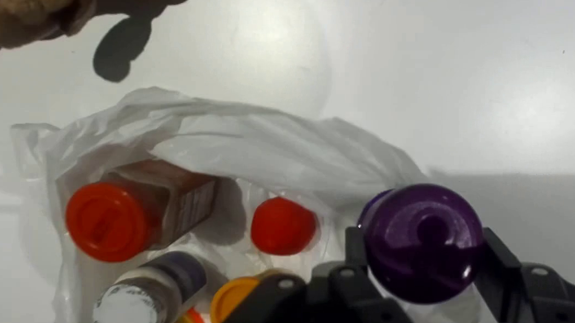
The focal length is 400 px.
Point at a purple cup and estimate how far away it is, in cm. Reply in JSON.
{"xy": [419, 223], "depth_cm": 14.9}
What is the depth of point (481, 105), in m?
0.287
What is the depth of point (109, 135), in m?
0.242
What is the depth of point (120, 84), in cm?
29.8
